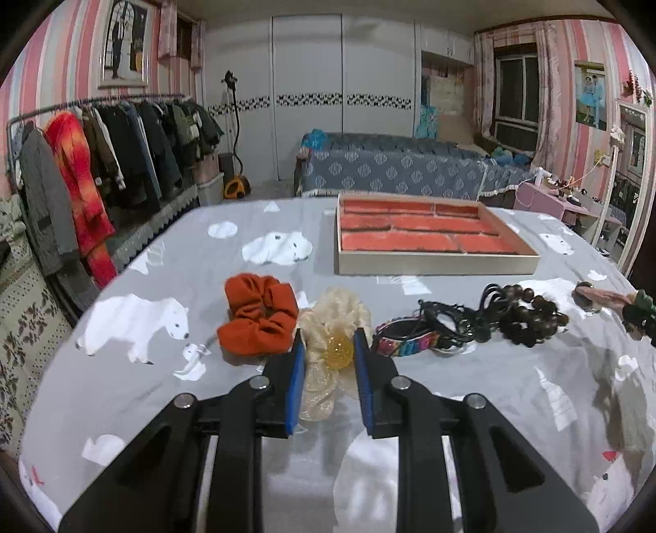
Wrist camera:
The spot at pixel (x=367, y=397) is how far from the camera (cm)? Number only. 7.2
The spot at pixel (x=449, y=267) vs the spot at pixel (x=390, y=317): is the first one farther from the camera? Yes
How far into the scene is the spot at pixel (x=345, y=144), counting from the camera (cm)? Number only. 269.1
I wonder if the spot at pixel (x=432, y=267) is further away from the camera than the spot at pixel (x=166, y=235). No
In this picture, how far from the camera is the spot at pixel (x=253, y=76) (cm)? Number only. 254.1
